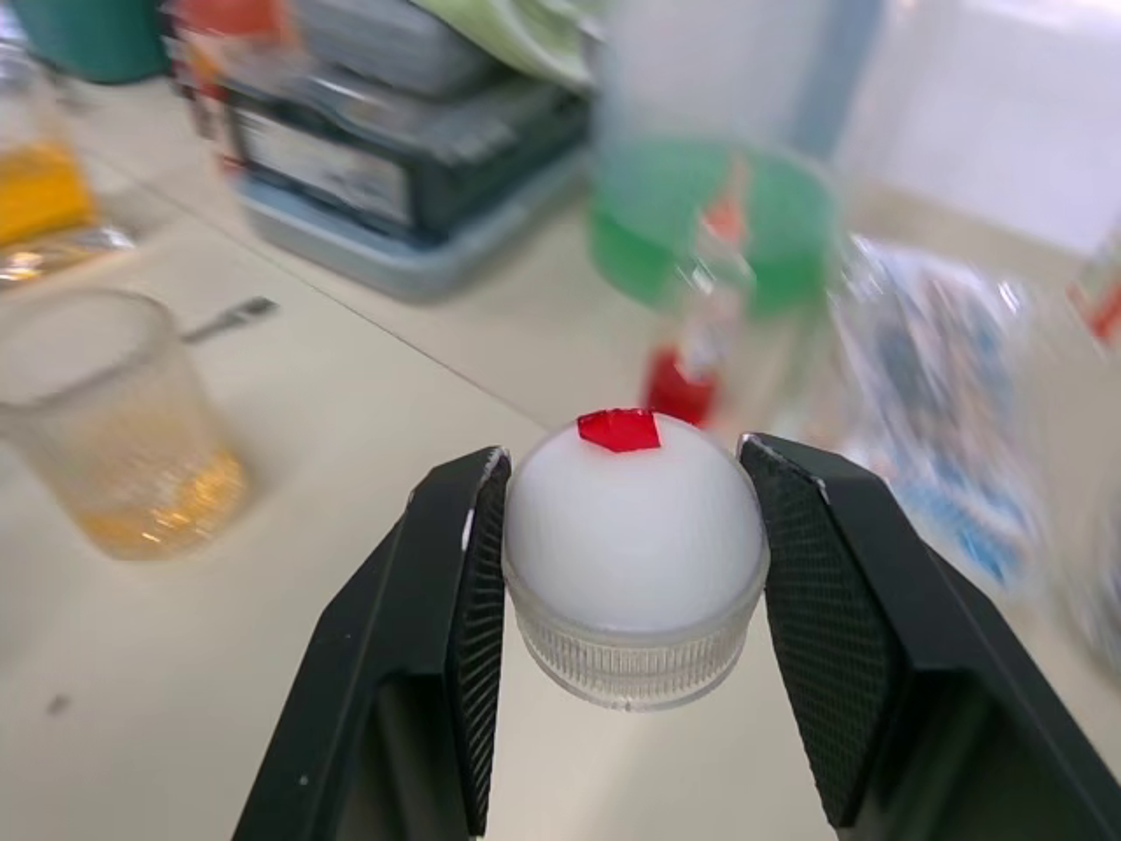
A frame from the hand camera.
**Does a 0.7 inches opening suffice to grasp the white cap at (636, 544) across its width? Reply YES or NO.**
NO

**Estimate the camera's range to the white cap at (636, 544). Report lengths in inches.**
3.4 inches

